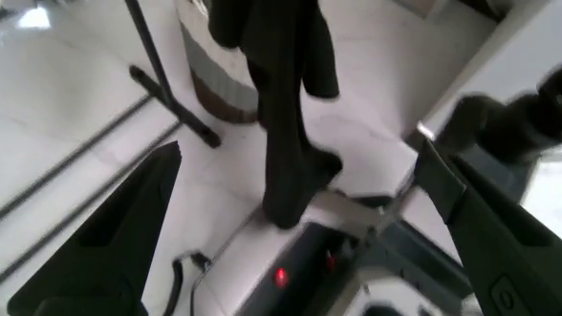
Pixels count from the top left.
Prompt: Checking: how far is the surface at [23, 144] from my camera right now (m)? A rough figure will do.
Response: It's 0.90m away.

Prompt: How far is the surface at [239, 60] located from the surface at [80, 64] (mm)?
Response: They're about 743mm apart.

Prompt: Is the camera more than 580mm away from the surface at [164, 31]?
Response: Yes

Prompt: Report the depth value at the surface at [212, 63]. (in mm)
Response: 696mm.

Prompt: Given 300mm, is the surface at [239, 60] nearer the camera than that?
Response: No

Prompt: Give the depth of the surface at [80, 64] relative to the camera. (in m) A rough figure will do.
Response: 1.03m from the camera.

